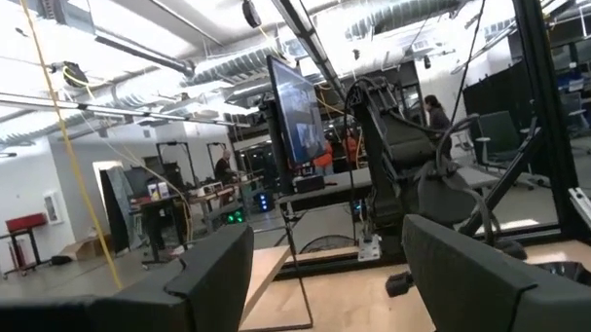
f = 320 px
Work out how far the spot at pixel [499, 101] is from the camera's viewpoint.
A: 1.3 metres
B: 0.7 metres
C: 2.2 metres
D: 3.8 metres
D
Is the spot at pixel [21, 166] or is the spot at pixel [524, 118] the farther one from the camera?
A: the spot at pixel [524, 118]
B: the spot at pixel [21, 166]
B
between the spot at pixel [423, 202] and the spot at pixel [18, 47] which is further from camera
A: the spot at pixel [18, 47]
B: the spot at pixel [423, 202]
A
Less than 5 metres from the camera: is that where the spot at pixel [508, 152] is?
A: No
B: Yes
B
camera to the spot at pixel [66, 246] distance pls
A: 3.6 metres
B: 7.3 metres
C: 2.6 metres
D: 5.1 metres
D
